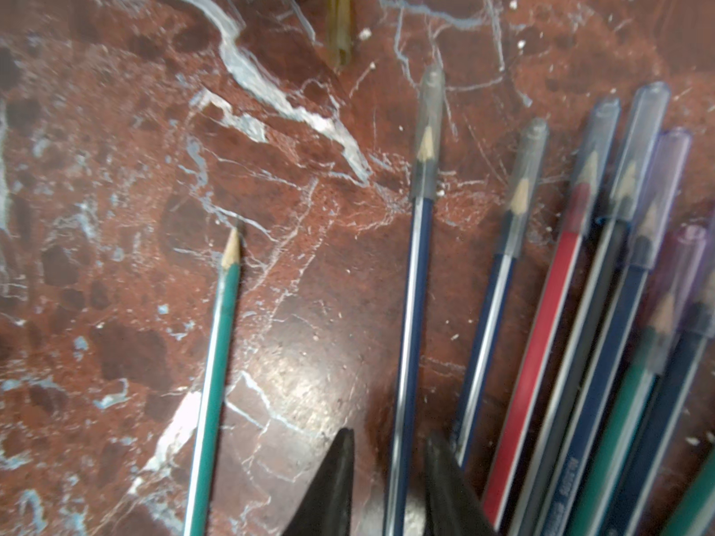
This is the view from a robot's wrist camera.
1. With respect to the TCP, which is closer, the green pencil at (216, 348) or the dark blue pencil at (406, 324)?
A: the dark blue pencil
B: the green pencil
A: the dark blue pencil
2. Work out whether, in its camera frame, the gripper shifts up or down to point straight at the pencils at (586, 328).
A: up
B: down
A: up
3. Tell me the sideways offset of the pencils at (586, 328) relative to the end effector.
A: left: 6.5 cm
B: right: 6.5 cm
B: right: 6.5 cm
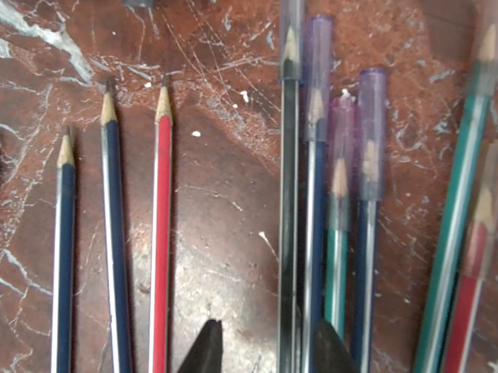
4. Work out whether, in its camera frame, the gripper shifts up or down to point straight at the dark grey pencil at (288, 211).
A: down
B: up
B: up
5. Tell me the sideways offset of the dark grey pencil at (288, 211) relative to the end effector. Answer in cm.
right: 0.8 cm
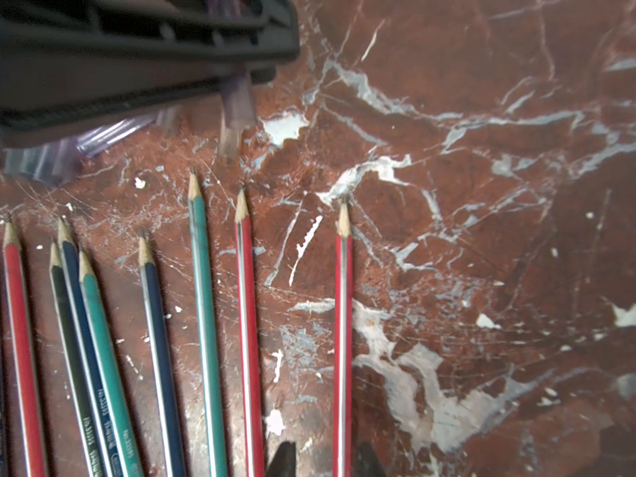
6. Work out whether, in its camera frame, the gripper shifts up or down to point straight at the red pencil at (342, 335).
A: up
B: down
A: up
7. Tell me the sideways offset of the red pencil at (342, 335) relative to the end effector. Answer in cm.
right: 0.7 cm
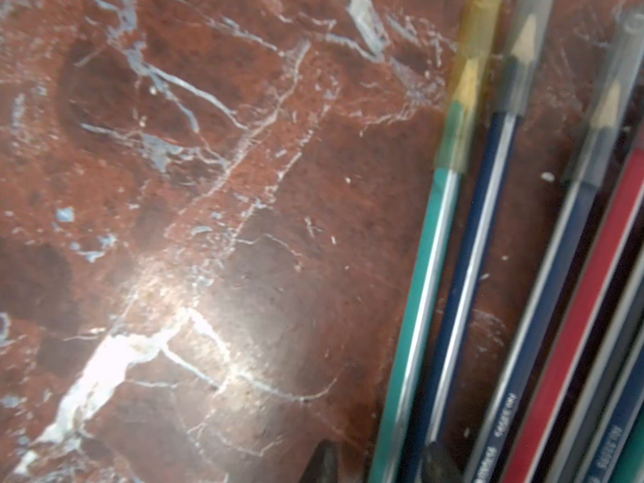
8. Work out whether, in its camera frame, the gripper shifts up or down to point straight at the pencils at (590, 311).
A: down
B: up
B: up
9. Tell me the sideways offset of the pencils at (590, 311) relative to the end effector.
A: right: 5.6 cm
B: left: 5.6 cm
A: right: 5.6 cm
